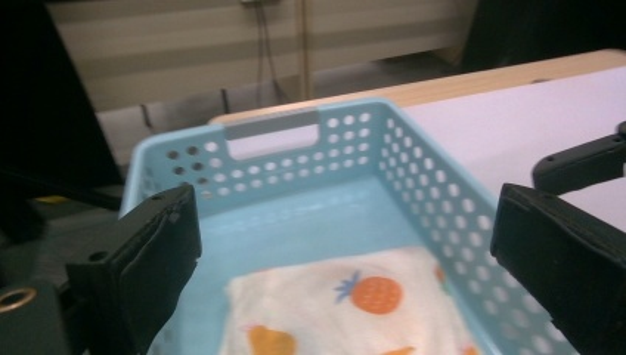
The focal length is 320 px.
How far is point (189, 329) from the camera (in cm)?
21.5
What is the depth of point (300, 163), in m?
0.296
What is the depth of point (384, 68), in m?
2.083
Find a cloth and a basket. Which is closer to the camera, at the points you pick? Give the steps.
Cloth: pixel (366, 303), depth ~ 21.4 cm
Basket: pixel (366, 191), depth ~ 31.0 cm
Comparison: 21.4 < 31.0
Closer: cloth
